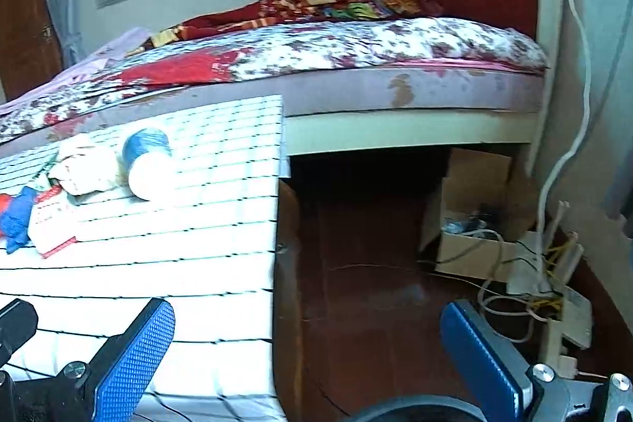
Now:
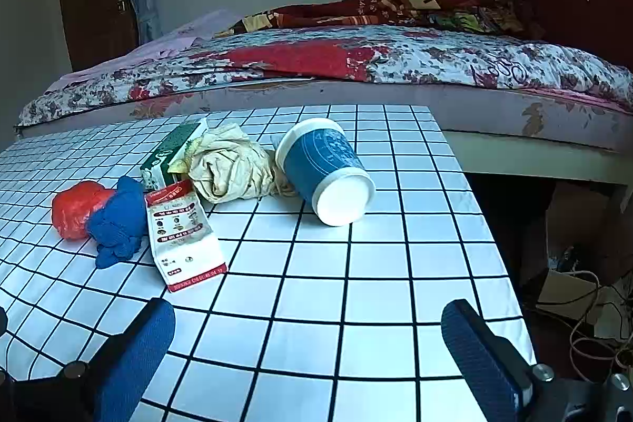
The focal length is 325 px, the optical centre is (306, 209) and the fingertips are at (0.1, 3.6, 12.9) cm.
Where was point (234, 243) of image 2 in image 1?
[88, 223]
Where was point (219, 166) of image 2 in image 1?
[74, 167]
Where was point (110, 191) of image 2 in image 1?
[13, 197]
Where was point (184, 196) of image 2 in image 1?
[59, 194]
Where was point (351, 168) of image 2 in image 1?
[149, 154]
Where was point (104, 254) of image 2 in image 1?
[9, 243]
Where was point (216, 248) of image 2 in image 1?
[73, 227]
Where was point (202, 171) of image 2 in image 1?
[64, 173]
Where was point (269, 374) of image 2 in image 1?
[84, 298]
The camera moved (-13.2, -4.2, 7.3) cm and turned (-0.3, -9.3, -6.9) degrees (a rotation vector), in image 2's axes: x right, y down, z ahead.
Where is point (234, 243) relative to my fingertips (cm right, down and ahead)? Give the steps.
Same point in image 1: (88, 223)
Lens distortion: too large to triangulate
Depth by eye ≈ 26.5 cm
Right of the camera = (x - centre x) * depth / focal length = (234 - 306) * 26.5 / 325 = -5.9 cm
Down from the camera = (y - centre y) * depth / focal length = (243 - 209) * 26.5 / 325 = 2.8 cm
Offset = (right, down, depth) - fingertips = (-5.9, 2.8, 26.5) - (0.1, 3.6, 12.9) = (-6.0, -0.8, 13.6) cm
Between the fingers? no
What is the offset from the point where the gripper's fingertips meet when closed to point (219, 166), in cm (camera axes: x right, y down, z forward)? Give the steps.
Same point in image 1: (74, 167)
Lens distortion: too large to triangulate
Depth by eye ≈ 26.4 cm
Right of the camera ≈ -7.2 cm
Down from the camera ≈ -3.6 cm
Offset = (right, down, depth) - fingertips = (-7.2, -3.6, 26.4) - (0.1, 3.6, 12.9) = (-7.3, -7.2, 13.5) cm
Between the fingers? no
